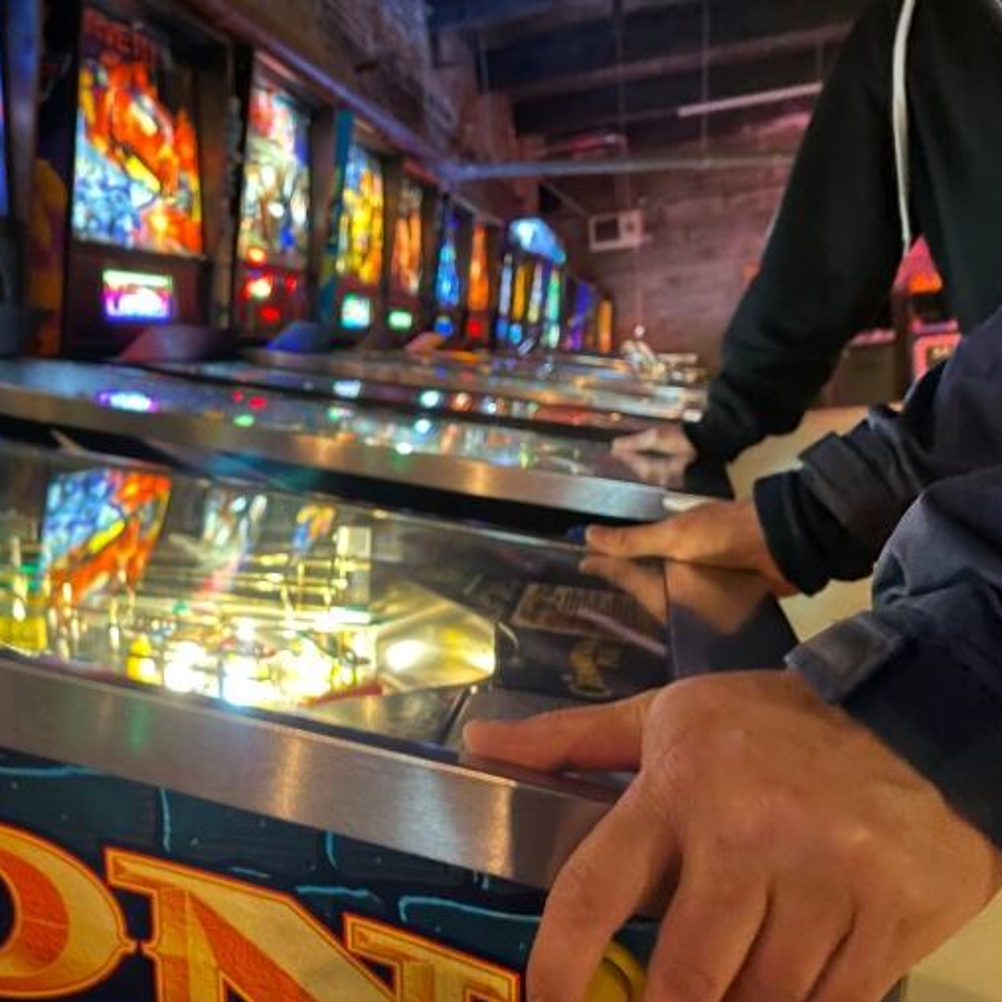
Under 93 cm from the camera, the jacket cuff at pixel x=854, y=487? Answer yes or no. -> no
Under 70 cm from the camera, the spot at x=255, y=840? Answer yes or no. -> no
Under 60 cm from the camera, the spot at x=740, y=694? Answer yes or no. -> no
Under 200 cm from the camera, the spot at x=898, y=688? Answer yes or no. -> yes
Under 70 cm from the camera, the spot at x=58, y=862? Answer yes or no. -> no
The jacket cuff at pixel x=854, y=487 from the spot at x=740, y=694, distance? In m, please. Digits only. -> 0.601
